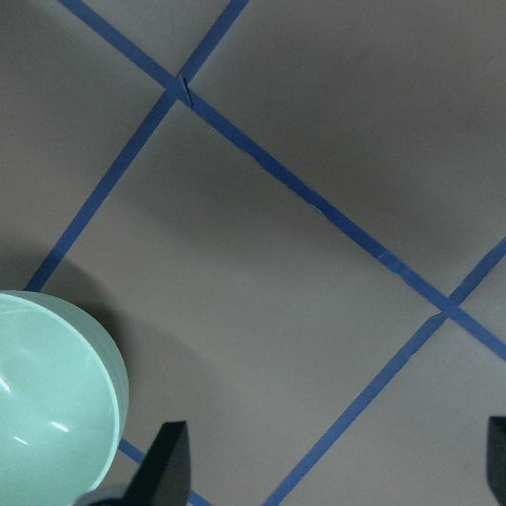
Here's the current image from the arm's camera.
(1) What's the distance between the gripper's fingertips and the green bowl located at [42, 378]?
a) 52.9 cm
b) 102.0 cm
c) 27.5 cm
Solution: c
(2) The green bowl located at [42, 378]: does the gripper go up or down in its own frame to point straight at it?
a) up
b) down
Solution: b
